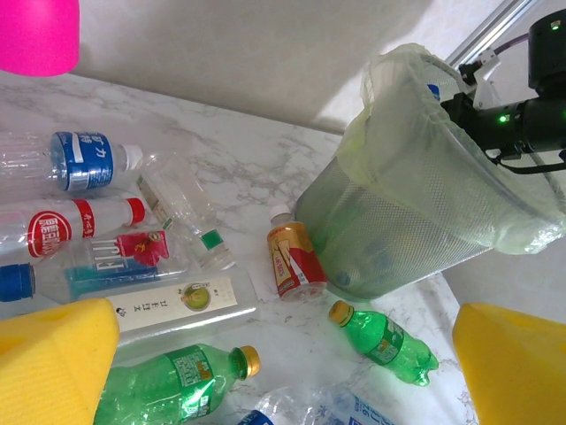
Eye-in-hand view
Between the blue cap located at (x=16, y=276) and the gold cap located at (x=340, y=313), which has the larger pixel column number, counting from the image's left edge: the blue cap located at (x=16, y=276) or the gold cap located at (x=340, y=313)?
Answer: The gold cap
If the gold cap located at (x=340, y=313) drifted to the left in the image, would it gain clearance from the blue cap located at (x=16, y=276)?
Answer: No
If a sonar at the camera pinged, whose echo would come back first, the gold cap located at (x=340, y=313) or the blue cap located at (x=16, y=276)?
Answer: The blue cap
